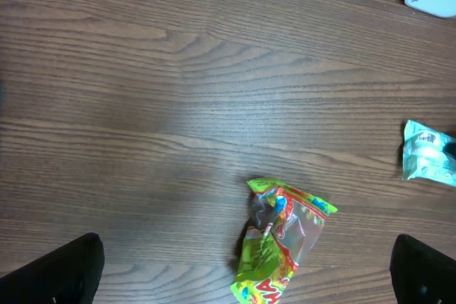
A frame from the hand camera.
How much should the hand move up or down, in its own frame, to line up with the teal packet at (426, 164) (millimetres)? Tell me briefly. You'd move 108 mm down.
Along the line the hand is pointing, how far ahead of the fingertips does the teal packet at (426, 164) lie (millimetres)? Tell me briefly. Looks like 263 mm.
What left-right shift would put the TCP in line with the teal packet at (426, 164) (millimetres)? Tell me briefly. Should be 255 mm to the right.
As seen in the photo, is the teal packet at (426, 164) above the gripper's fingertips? Yes.
